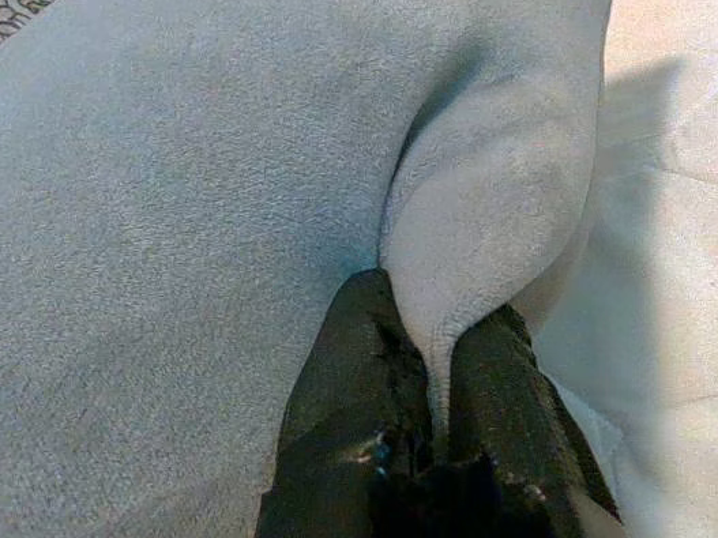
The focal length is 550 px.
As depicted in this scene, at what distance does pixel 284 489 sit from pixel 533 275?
4.5 cm

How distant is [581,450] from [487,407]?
11 millimetres

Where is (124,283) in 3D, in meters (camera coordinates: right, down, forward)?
(-0.036, 0.002, 0.087)

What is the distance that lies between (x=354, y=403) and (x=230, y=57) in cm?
7.2

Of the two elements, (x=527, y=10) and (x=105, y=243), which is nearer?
(x=105, y=243)

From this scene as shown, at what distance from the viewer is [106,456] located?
7.7 cm

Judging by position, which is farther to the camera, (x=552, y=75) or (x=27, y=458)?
(x=552, y=75)

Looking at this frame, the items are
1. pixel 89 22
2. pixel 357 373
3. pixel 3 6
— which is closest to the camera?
pixel 357 373

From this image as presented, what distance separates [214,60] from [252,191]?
0.095 ft

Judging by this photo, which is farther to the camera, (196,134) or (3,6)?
(3,6)

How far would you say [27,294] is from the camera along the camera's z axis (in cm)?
8.5

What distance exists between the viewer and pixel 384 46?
10.4 cm

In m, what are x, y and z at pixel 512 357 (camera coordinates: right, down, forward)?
(0.019, 0.011, 0.069)

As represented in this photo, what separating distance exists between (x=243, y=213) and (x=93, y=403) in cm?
3.6

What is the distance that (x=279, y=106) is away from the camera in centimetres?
10.0

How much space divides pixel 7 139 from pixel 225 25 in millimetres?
47

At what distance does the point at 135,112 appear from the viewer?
10.1 centimetres

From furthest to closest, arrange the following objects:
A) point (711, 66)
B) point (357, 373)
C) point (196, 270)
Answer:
1. point (711, 66)
2. point (196, 270)
3. point (357, 373)

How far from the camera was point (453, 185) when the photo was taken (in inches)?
3.70

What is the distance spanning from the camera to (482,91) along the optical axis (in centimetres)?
10.8

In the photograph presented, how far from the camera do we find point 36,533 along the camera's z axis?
0.237 feet

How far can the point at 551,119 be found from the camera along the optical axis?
4.25 inches

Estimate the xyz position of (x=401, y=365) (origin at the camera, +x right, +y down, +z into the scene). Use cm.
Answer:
(0.5, 1.2, 6.9)
